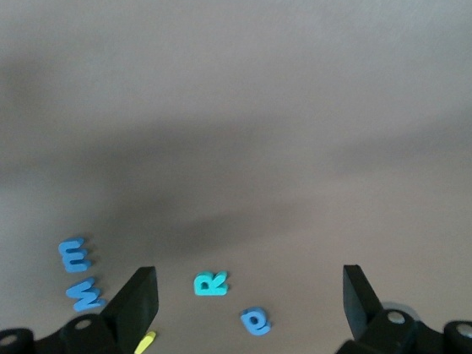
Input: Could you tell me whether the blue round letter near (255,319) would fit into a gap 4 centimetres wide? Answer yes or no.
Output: yes
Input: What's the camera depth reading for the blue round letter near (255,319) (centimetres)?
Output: The estimated depth of the blue round letter near (255,319) from the camera is 36.3 centimetres.
